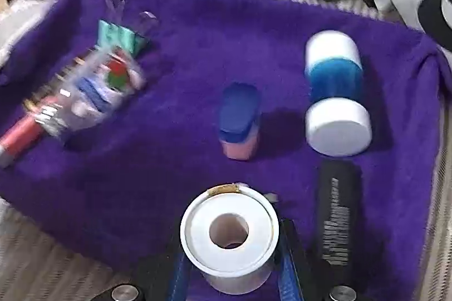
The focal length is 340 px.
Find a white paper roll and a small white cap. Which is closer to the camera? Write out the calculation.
White paper roll: at (231, 226), depth ≈ 10.4 cm
Small white cap: at (339, 131), depth ≈ 17.7 cm
Comparison: 10.4 < 17.7
Closer: white paper roll
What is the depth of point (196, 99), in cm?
23.3
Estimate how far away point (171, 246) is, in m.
0.100
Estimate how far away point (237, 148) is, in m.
0.188
